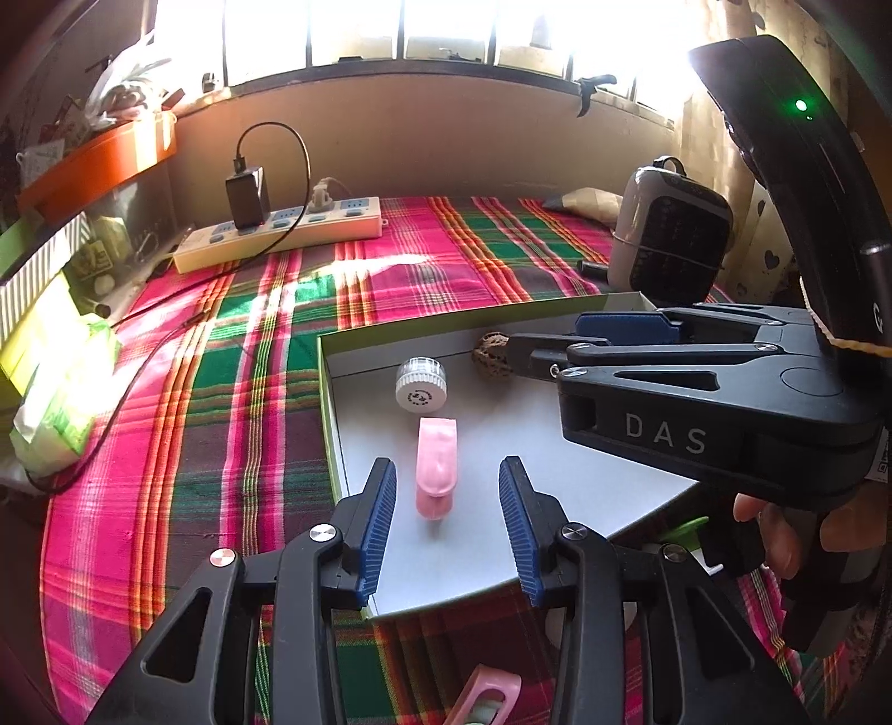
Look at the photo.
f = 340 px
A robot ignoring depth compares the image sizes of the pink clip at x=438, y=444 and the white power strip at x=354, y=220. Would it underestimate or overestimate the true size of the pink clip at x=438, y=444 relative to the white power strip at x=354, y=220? overestimate
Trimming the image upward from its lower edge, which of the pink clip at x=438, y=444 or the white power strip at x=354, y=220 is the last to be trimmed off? the white power strip
